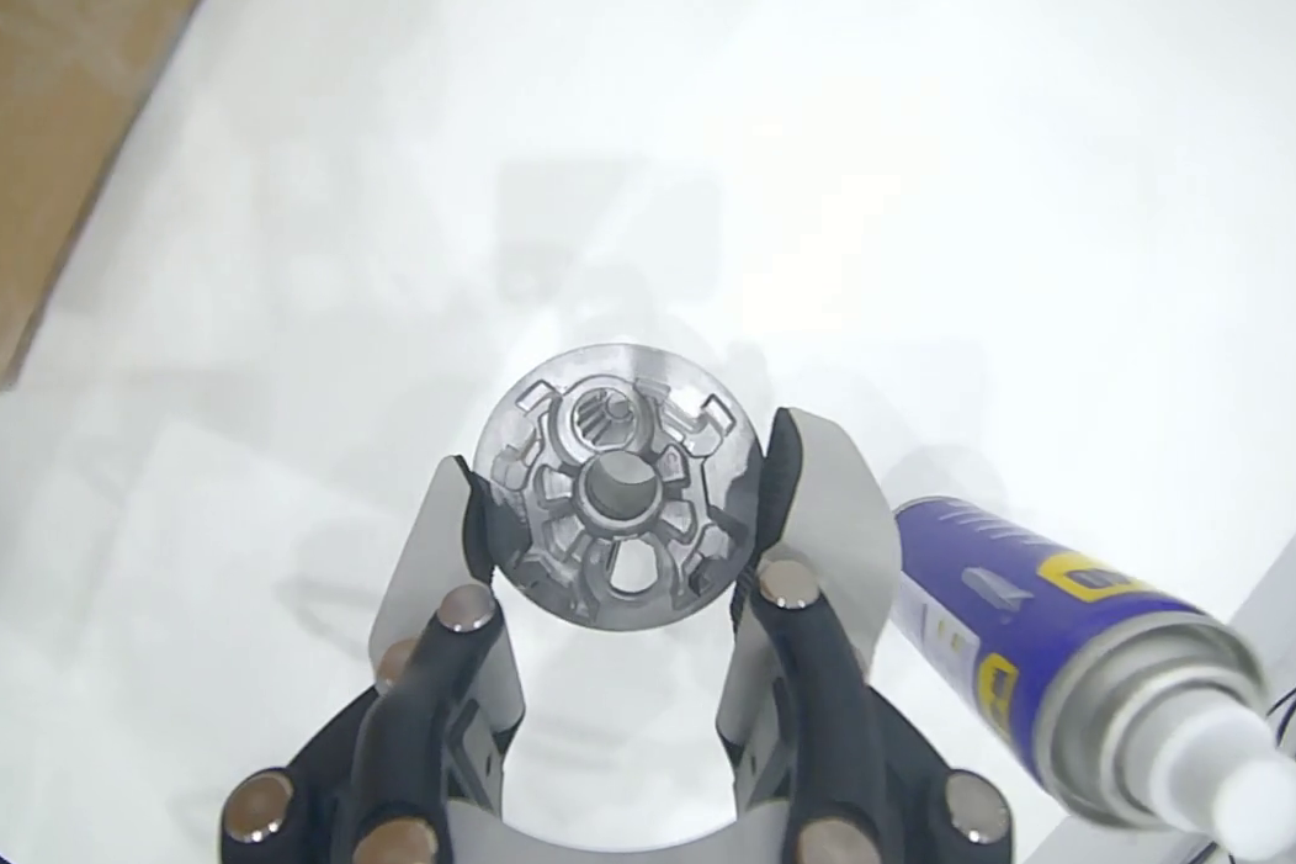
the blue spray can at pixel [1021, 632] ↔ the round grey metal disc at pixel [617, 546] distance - 8cm
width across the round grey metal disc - 5cm
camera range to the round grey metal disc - 11cm
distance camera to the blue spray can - 12cm
